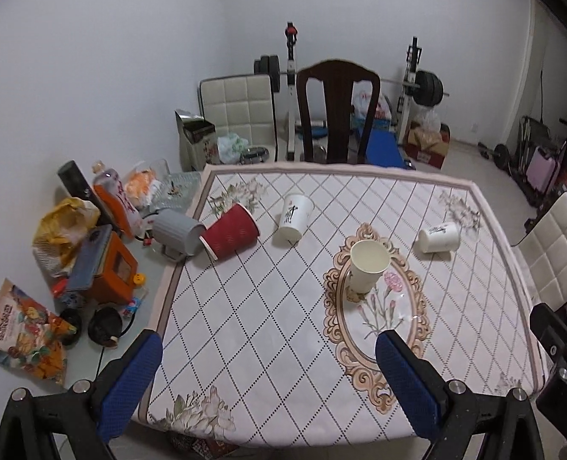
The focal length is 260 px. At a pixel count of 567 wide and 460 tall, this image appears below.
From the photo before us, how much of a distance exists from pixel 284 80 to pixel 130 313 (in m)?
2.153

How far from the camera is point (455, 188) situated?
0.708m

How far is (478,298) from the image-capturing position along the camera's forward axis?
1.497 ft

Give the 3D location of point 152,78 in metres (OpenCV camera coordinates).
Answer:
(-0.493, -0.608, 0.796)

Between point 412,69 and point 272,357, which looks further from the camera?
point 412,69

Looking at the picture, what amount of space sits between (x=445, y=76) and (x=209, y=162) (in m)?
2.371

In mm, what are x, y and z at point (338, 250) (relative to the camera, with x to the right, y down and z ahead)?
(120, 44, 556)

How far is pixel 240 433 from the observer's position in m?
0.315

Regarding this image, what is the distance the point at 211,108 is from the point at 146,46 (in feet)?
2.101

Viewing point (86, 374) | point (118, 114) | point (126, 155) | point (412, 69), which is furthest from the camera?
point (412, 69)

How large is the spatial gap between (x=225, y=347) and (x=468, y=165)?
9.248 feet

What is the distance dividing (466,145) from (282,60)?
2.194 meters

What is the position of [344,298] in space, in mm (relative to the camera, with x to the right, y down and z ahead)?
(119, 130, 480)

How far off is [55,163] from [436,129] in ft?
8.146

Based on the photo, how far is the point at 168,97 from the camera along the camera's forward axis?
0.952 meters

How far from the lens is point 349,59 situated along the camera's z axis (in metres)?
1.879

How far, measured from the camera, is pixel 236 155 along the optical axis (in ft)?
4.299

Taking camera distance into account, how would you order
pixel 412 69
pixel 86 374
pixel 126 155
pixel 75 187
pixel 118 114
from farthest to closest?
pixel 412 69, pixel 126 155, pixel 118 114, pixel 75 187, pixel 86 374

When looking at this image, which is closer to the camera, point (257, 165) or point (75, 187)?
point (75, 187)

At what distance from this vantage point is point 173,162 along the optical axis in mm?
1090

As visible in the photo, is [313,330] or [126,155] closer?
[313,330]

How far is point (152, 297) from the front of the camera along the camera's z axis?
0.493 meters

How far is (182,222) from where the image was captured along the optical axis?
1.705ft
